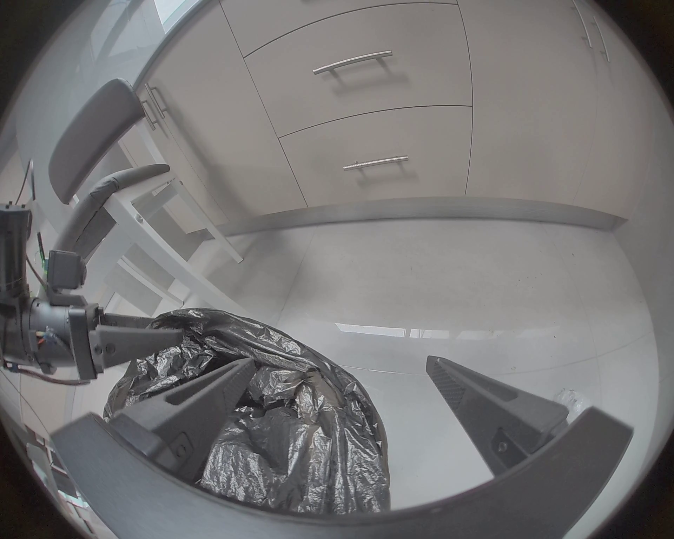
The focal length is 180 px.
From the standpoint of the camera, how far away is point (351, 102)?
11.71 inches

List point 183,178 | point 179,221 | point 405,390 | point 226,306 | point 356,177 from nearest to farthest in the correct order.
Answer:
1. point 405,390
2. point 226,306
3. point 356,177
4. point 183,178
5. point 179,221

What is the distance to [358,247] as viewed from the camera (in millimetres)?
542

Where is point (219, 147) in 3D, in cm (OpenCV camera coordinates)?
(-34.9, -36.7, 42.2)

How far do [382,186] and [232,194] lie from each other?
1.665 feet

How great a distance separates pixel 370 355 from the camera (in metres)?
0.340

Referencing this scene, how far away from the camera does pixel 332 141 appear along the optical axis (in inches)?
14.83

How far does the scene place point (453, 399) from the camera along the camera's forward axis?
63mm

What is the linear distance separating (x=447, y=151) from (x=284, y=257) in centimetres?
55.8

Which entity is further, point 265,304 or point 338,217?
point 338,217

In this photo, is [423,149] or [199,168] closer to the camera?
[423,149]

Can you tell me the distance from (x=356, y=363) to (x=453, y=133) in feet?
1.718

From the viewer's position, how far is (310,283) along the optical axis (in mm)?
504

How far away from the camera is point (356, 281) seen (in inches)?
18.31

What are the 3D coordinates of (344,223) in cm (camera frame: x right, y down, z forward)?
(3.1, -16.4, 63.6)

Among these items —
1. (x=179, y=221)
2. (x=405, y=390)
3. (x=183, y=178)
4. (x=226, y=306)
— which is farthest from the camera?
(x=179, y=221)

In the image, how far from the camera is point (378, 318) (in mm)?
387

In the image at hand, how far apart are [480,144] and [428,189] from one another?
6.63 inches

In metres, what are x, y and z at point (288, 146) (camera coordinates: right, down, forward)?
(-0.124, -0.317, 0.405)

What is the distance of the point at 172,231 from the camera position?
75.0 cm

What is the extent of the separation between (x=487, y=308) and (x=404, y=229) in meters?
0.322

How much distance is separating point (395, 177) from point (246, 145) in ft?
1.359
